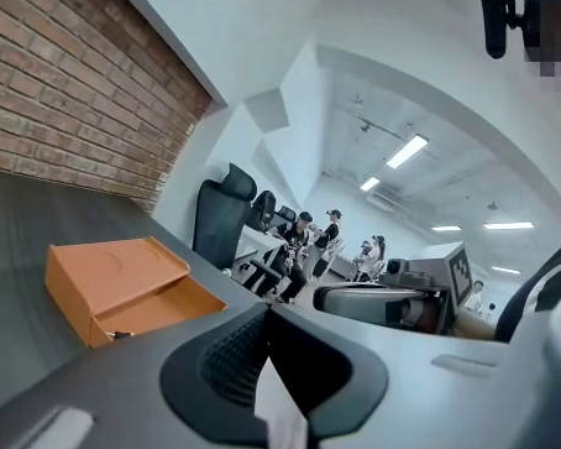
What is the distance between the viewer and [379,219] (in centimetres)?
429.8

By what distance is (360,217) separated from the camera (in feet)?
14.381

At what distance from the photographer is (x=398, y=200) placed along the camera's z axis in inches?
166.12

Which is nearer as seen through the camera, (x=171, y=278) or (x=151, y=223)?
(x=171, y=278)

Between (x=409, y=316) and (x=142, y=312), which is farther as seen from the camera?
(x=142, y=312)

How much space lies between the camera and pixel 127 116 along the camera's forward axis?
1.754 ft

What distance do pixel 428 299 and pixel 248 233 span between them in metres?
1.465

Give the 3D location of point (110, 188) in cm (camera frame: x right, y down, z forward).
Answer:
(-72.8, -15.0, 61.4)

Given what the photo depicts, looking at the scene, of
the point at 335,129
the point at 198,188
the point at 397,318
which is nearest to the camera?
the point at 397,318

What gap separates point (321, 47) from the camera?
2.968 feet

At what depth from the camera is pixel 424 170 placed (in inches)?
118.43

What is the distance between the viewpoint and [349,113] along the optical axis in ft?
8.767

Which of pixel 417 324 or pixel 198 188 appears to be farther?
pixel 198 188

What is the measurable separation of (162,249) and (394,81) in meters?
1.480

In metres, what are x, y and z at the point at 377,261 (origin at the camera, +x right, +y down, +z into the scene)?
(1.917, 0.738, 3.491)

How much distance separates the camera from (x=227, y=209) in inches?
41.07

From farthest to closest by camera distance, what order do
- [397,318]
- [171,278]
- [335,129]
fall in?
1. [335,129]
2. [171,278]
3. [397,318]

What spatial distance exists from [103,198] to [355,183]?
4.740 m

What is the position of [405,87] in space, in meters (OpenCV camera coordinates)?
(0.812, -0.852, 0.903)

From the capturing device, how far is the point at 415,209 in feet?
13.509

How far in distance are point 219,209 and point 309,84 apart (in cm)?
105.6

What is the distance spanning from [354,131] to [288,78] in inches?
108.67

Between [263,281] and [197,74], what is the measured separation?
6.612 feet
